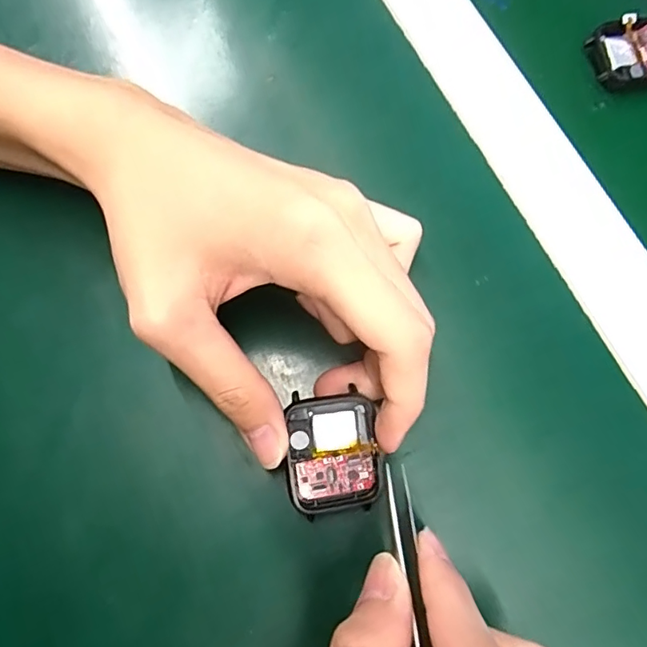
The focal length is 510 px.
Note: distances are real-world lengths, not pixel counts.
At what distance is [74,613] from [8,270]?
14.8cm

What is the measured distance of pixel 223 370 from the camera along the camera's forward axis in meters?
0.18

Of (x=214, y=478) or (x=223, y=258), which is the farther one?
(x=214, y=478)

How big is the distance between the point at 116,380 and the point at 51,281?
55 mm

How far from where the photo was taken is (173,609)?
0.19m

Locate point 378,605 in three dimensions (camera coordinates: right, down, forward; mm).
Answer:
(17, 87, 154)

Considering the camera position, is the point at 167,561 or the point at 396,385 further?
the point at 167,561

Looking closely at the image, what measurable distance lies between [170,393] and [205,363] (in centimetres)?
4.4

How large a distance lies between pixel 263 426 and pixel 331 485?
37 mm

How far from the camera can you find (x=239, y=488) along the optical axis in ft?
0.67

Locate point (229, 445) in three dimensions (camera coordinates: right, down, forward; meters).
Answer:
(-0.039, 0.050, 0.209)

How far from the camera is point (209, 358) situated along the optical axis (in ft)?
0.58

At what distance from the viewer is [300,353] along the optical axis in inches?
9.49

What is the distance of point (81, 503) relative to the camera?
199mm

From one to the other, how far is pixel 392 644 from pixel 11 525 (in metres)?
0.15

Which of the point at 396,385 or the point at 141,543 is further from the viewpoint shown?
the point at 141,543

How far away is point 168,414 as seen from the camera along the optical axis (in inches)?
8.24

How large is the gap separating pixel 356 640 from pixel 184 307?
0.12 metres

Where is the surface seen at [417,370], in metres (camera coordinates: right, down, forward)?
(0.031, 0.016, 0.169)

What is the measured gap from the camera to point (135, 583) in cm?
19.2

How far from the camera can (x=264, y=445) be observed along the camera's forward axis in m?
0.19
